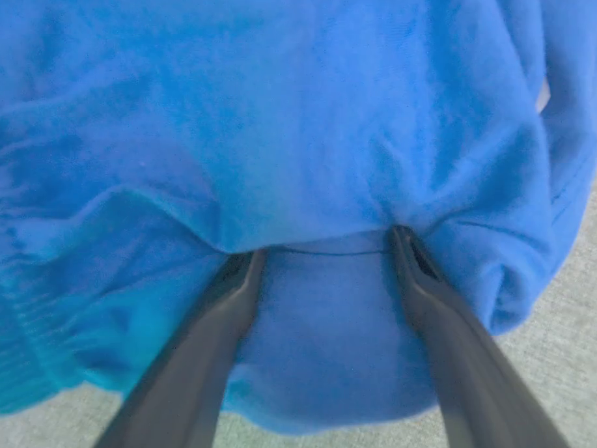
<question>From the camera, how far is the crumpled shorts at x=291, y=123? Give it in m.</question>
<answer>0.089 m</answer>
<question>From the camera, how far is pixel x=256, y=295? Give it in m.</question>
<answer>0.091 m</answer>
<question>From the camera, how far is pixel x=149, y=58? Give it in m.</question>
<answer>0.091 m</answer>
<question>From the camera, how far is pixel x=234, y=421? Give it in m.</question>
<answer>0.103 m</answer>
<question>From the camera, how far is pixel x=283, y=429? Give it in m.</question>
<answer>0.094 m</answer>
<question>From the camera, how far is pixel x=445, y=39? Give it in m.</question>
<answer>0.089 m</answer>
